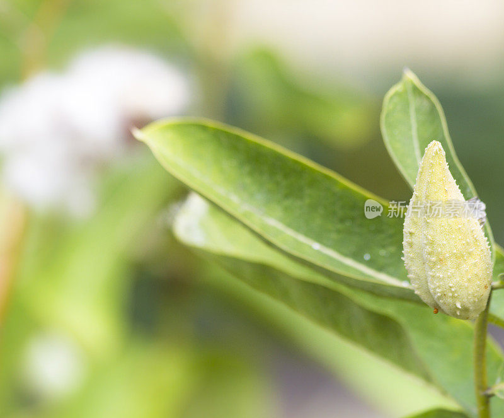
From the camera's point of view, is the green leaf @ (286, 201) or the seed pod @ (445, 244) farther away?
green leaf

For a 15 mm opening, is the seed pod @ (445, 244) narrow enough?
no

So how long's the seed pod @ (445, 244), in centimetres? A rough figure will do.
6

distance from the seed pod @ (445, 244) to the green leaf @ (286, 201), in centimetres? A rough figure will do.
11

